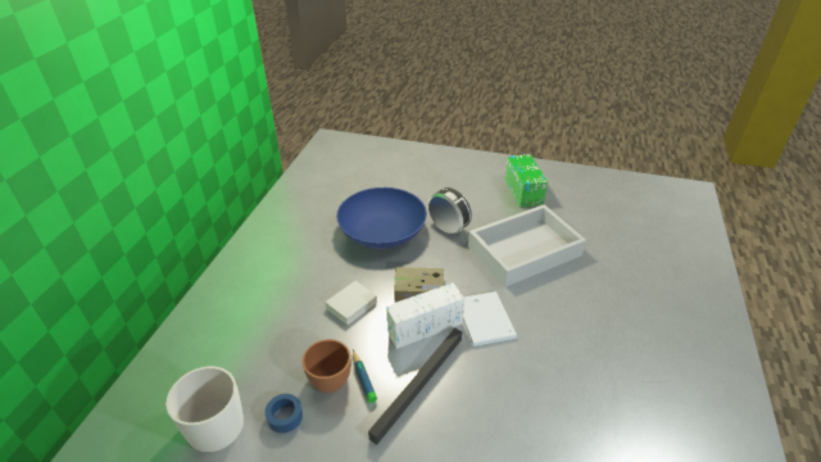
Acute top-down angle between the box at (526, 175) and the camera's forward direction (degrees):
9 degrees
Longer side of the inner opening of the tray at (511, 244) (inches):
6 in
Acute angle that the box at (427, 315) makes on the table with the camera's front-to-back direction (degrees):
65 degrees
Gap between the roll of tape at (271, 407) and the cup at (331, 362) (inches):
1 in
